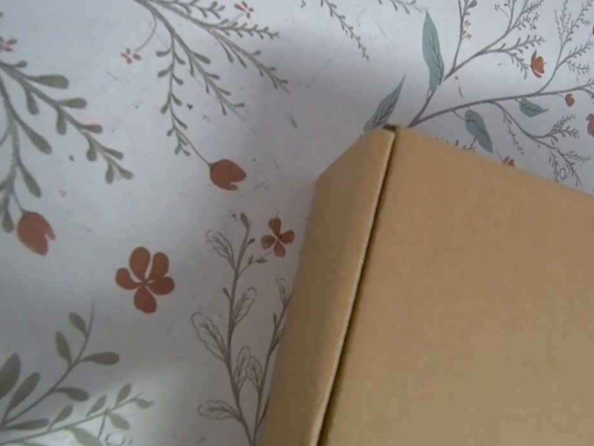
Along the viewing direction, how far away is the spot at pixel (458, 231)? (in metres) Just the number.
0.110
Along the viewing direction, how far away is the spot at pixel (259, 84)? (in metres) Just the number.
0.139
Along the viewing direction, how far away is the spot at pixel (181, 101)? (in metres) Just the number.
0.125
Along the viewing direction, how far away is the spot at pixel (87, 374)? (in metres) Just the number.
0.109
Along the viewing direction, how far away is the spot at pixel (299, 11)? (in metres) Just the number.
0.147
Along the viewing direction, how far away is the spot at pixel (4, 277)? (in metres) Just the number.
0.101
